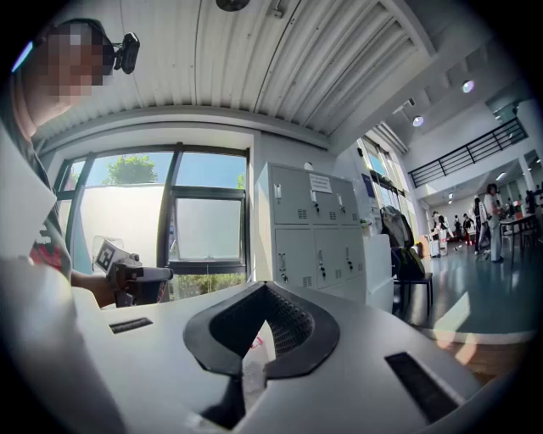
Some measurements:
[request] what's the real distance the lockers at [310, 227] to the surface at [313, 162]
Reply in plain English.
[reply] As the crow flies, the lockers at [310, 227] to the surface at [313, 162] is 121.7 cm.
